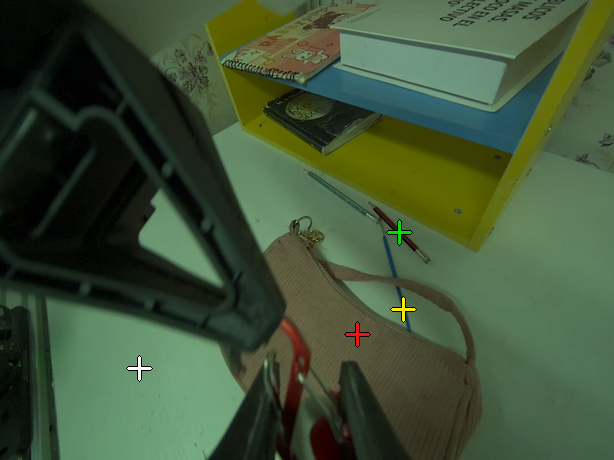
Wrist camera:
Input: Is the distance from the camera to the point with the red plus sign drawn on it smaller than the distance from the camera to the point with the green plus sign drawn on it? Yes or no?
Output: yes
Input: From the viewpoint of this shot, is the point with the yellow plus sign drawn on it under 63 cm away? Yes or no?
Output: yes
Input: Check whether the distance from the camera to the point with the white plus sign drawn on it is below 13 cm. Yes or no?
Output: no
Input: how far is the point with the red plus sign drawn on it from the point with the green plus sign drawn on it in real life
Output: 14.5 cm
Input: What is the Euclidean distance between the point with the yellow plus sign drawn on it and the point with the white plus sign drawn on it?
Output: 31.0 cm
